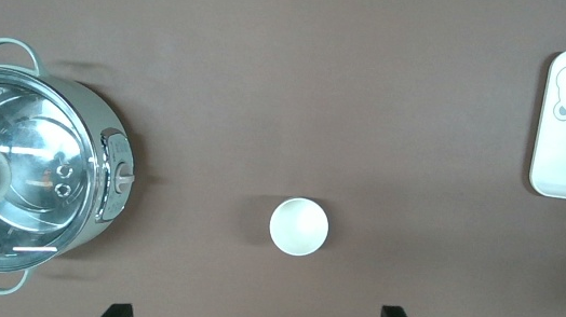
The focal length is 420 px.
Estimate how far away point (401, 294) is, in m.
0.652
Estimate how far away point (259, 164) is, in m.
0.628
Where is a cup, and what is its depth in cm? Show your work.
Location: (297, 220)
Edges: (269, 226), (327, 226)
Size in the image = 327 - 269 = 58 px
Real size ~ 7.7 cm
Distance = focal length * real size / size in the image = 420 * 7.7 / 58 = 55.8 cm
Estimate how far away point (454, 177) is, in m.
0.637
